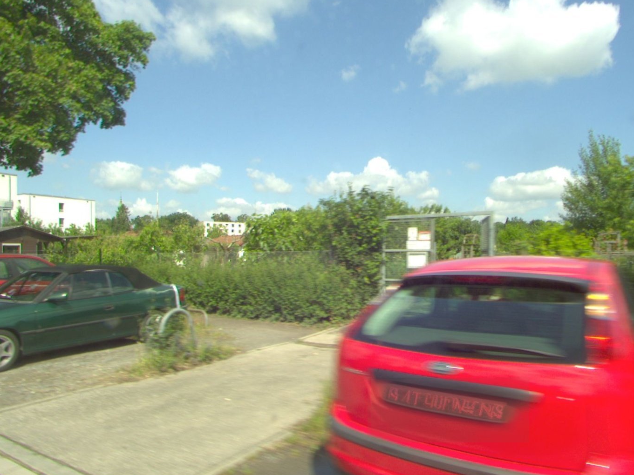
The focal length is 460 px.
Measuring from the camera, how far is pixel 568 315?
278cm

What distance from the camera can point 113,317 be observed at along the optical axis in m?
7.58

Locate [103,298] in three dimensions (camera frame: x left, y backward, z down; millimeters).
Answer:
(3391, -7467, 945)

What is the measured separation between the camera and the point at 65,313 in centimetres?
693

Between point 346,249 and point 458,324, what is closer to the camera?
point 458,324

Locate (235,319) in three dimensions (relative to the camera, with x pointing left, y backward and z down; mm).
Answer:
(1947, -11028, 1904)

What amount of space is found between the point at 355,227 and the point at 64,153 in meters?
6.32

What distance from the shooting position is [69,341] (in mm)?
7030

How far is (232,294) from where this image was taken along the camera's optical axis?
37.7 ft

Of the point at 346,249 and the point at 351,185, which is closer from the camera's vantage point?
the point at 346,249

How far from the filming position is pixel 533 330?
418 centimetres

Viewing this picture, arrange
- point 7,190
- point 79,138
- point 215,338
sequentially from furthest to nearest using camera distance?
point 7,190 → point 79,138 → point 215,338

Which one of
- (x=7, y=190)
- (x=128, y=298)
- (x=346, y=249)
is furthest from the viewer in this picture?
(x=7, y=190)

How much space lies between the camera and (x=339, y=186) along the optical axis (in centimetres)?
1672

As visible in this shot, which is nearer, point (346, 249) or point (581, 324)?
point (581, 324)

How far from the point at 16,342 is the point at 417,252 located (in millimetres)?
8007

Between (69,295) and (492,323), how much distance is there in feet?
19.7

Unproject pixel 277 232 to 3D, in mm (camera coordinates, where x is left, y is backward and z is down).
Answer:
(1329, -15749, -143)

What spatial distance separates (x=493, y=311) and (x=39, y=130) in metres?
8.41

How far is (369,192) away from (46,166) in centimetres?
727

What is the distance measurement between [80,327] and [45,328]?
543mm

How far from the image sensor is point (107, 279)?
7956 mm

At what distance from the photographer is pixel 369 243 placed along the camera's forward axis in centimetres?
1136
